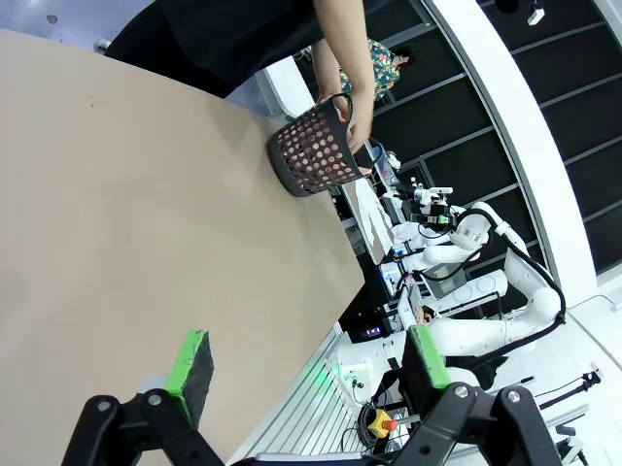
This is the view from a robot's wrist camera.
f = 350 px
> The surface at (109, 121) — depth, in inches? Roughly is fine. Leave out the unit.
16
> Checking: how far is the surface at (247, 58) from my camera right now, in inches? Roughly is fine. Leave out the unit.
27
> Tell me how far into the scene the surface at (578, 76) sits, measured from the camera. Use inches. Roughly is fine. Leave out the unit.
136
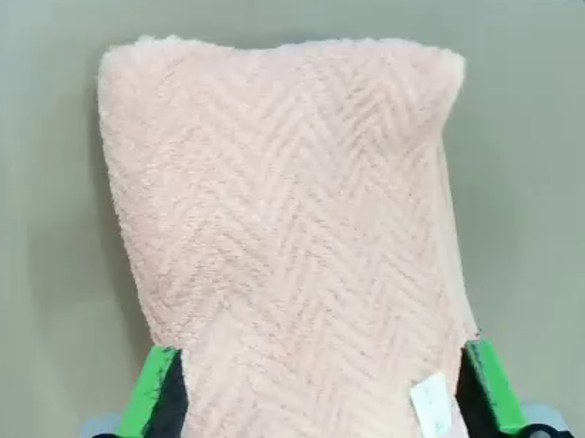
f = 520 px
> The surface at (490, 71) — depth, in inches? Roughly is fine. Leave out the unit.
18
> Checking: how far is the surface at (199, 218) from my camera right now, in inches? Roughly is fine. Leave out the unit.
9
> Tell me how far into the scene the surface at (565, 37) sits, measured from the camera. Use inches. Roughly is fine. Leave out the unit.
24
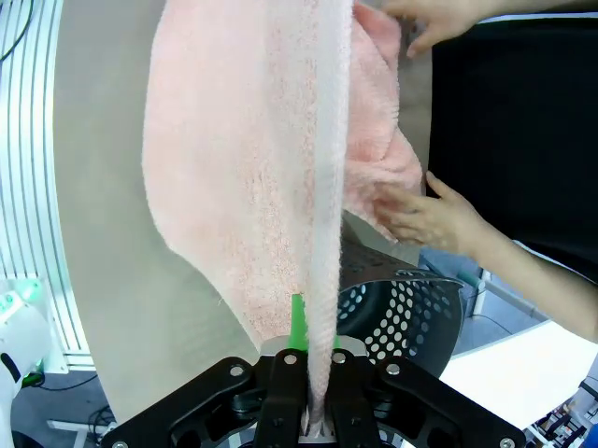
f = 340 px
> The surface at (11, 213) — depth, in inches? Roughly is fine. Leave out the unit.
20
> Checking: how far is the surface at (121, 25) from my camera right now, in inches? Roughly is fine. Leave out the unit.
15
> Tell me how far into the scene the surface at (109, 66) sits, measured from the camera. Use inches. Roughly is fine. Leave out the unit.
15
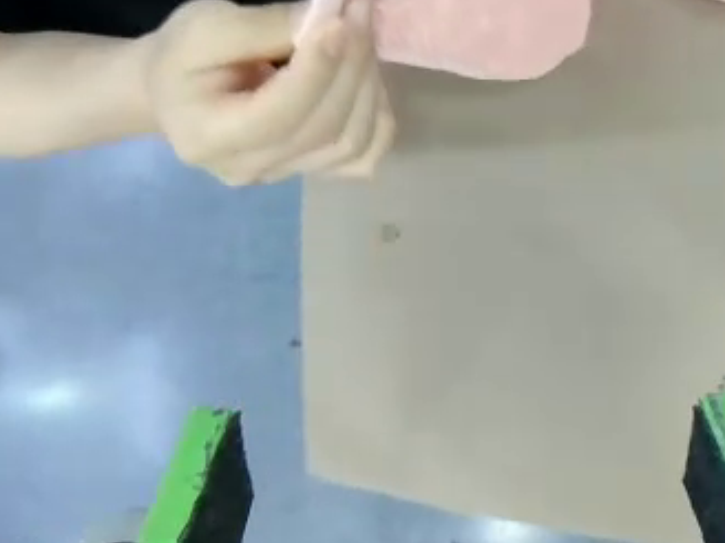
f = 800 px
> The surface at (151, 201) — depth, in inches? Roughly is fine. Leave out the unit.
86
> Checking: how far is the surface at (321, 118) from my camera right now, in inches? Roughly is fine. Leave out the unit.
13
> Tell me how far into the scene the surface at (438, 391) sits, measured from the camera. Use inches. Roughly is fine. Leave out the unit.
29
